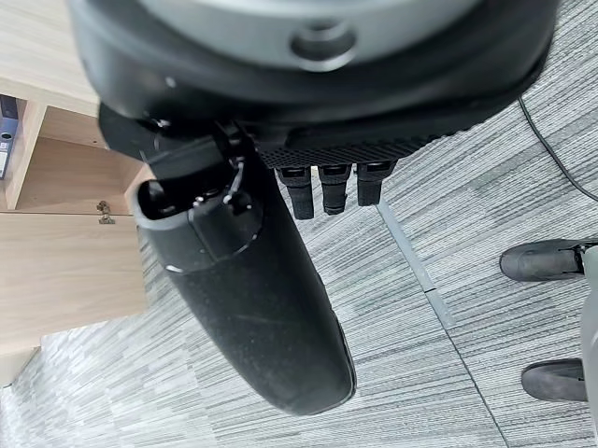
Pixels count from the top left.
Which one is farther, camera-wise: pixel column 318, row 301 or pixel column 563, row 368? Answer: pixel column 563, row 368
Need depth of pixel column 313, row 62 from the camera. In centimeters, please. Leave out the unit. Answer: 4.4
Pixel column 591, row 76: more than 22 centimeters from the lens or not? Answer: Yes.
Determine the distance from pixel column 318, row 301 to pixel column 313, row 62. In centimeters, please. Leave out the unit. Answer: 5.4
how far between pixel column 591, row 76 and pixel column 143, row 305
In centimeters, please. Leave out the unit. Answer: 148.7
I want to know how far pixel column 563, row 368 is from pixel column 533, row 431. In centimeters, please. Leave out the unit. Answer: 13.4
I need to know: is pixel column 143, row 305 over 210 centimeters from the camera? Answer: No.
